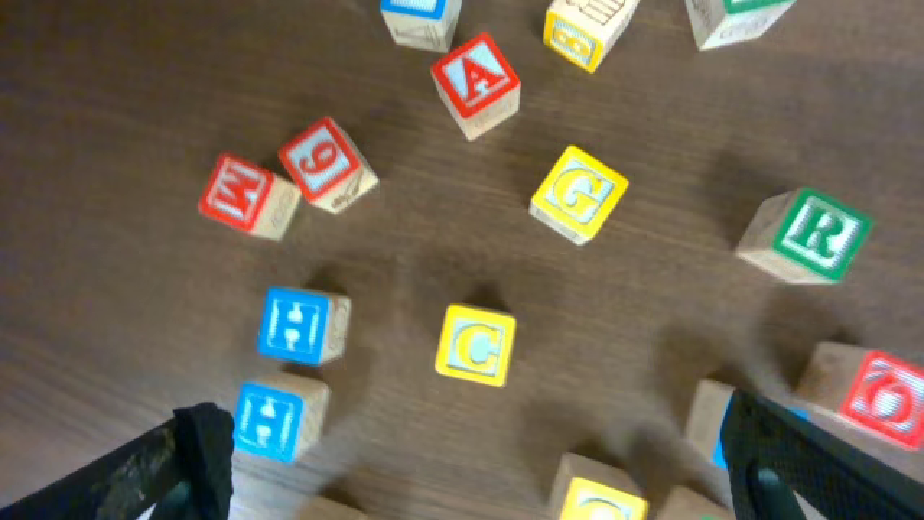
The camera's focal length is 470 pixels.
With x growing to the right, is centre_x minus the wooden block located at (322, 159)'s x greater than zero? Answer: Yes.
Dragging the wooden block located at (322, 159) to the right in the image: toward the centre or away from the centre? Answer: Toward the centre.
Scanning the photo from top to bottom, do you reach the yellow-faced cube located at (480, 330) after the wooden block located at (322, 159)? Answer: Yes.
